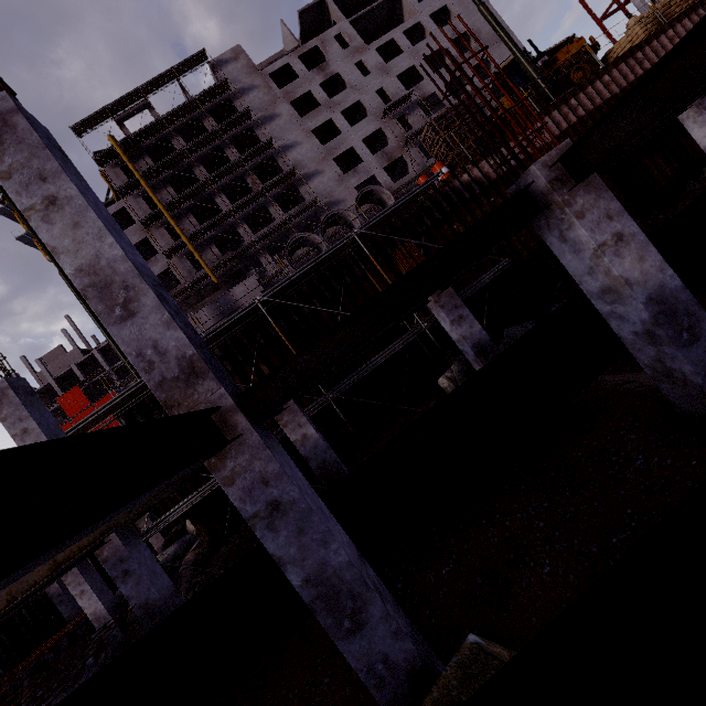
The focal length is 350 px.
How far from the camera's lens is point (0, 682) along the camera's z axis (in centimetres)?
1145

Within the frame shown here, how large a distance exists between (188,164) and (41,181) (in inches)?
1623

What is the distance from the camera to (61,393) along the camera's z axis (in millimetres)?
57312

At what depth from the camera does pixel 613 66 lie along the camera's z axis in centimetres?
1533

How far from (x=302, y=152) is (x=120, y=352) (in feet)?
111

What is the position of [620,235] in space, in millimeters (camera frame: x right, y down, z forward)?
(3200, -1405, 4223)

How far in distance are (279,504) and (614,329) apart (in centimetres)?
479

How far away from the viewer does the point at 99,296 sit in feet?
12.2

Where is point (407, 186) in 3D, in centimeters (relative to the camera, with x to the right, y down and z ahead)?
(582, -1768, 3759)

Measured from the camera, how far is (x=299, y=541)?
11.9 ft

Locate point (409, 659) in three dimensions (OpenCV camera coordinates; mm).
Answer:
(582, 3138, 3619)

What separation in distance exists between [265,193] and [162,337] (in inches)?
1518

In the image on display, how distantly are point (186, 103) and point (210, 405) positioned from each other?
45.1 meters

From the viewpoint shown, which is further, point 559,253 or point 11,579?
point 559,253

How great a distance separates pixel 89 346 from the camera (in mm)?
65938

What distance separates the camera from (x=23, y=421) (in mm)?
8164

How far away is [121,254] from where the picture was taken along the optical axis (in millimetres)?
3762

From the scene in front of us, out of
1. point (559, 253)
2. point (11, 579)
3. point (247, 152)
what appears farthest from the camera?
point (247, 152)

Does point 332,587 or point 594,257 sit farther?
point 594,257

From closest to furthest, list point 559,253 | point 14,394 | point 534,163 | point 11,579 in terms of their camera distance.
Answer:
point 11,579, point 534,163, point 559,253, point 14,394

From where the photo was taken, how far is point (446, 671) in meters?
3.43

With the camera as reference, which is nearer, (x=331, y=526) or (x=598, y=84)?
(x=331, y=526)

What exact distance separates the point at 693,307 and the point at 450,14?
56.5 m
